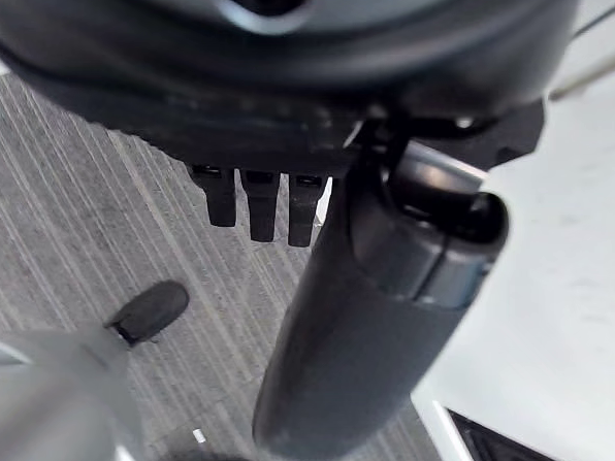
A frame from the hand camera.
Pixel (283, 57) is less than 6cm from camera, true? Return a boolean.
true
Need to know the nearer one: pixel (406, 360) or pixel (599, 193).
pixel (406, 360)
For the log: distance between pixel (482, 306) and pixel (266, 98)? Report lengths in centimeters.
37.7cm
Work out how far pixel (599, 193) is from pixel (406, 360). Report lengths in centimeters.
21.2cm
Report the depth value at pixel (482, 306). Report lengths in centimeters.
35.0cm
Need the closer of pixel (232, 373) and pixel (266, 98) to the camera.
pixel (266, 98)
Tell me how far into the scene pixel (229, 342) sits, measured from the camera. Report lengths in centimeters.
57.2cm
